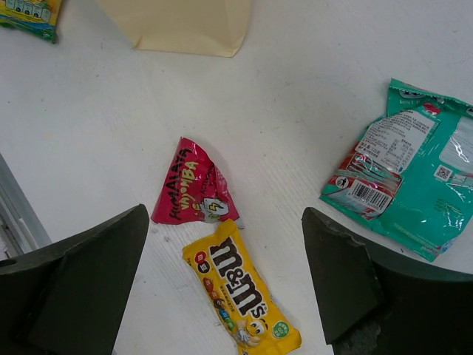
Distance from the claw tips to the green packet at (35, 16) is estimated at 31.0 cm.
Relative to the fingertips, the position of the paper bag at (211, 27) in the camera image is higher.
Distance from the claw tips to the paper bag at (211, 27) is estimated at 21.0 cm.
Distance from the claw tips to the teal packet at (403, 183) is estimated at 19.7 cm.
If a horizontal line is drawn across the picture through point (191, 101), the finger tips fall below it.
